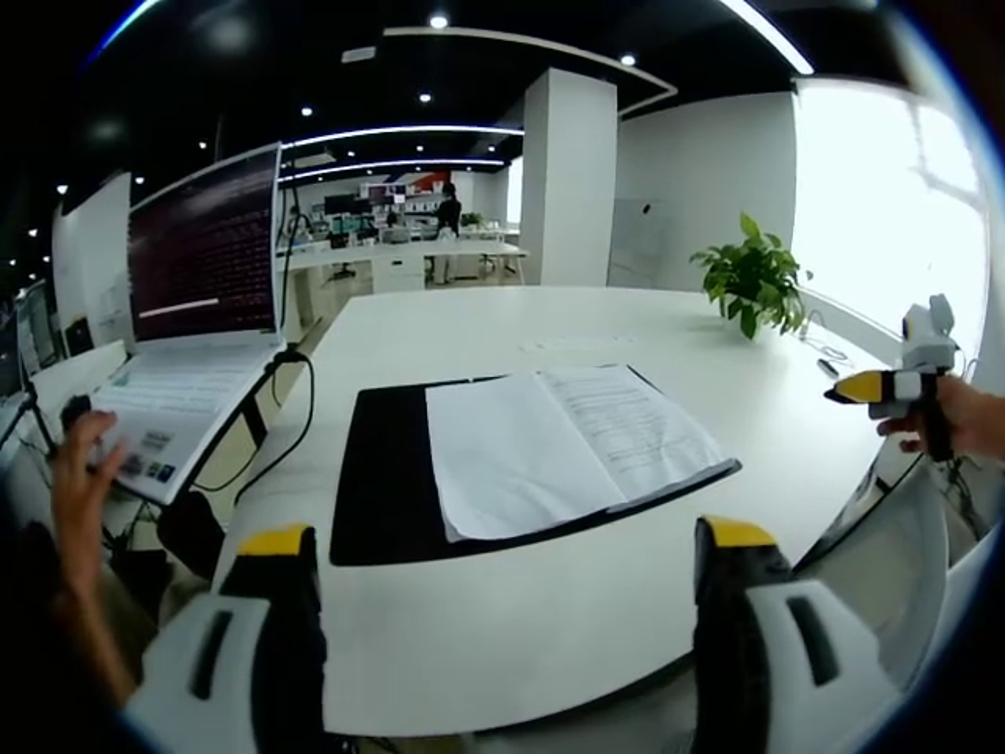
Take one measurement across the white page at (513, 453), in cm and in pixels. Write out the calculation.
Physical size ≈ 18.2 cm
Endpoints: (433, 470), (583, 440)
Size in the image = √((583 - 433)² + (470 - 440)²) = 153 px
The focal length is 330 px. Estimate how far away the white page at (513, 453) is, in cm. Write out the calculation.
Depth = focal length × physical size / size in the image = 330 × 18.2 / 153 = 39.3 cm
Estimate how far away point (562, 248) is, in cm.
286.0
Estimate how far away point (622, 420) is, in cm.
43.0
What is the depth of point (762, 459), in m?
0.361
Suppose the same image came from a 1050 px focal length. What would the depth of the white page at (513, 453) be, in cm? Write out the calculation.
Depth = focal length × physical size / size in the image = 1050 × 18.2 / 153 = 124.9 cm
